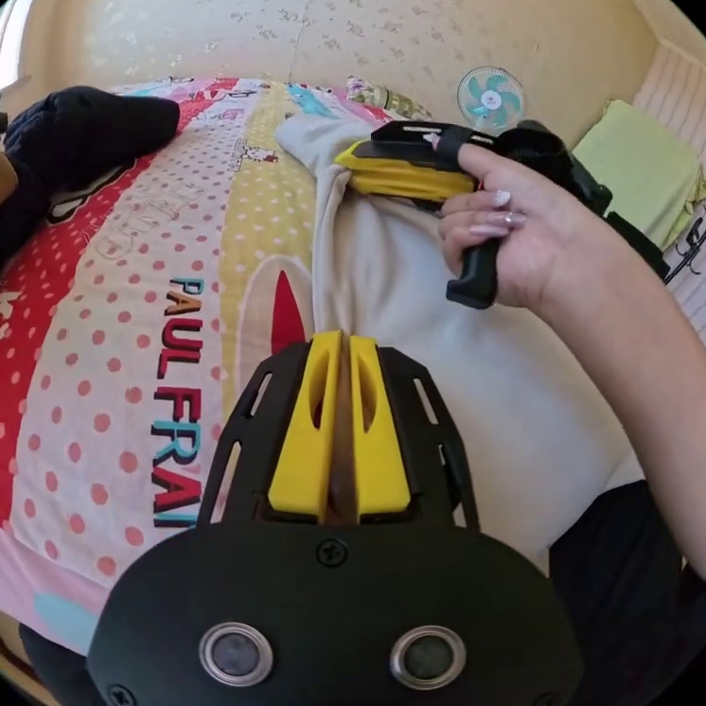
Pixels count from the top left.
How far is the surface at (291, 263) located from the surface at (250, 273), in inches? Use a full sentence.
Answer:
The estimated distance from the surface at (250, 273) to the surface at (291, 263) is 1.2 in.
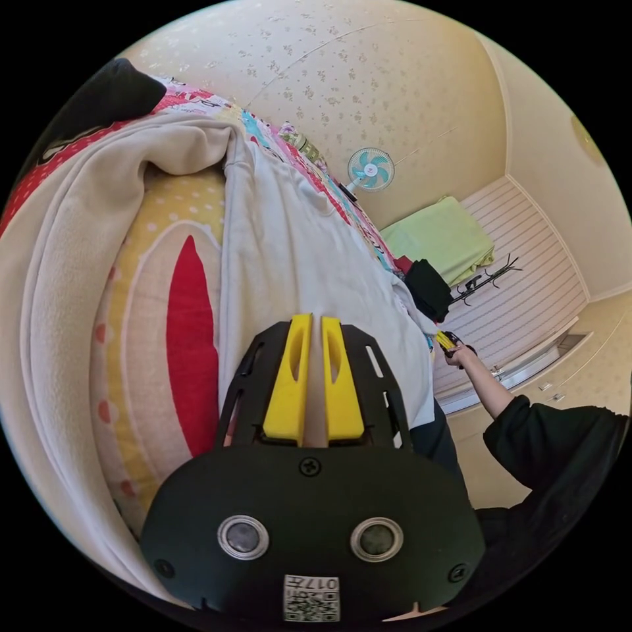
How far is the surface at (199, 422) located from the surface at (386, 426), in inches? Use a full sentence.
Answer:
The estimated distance from the surface at (386, 426) to the surface at (199, 422) is 3.2 in.
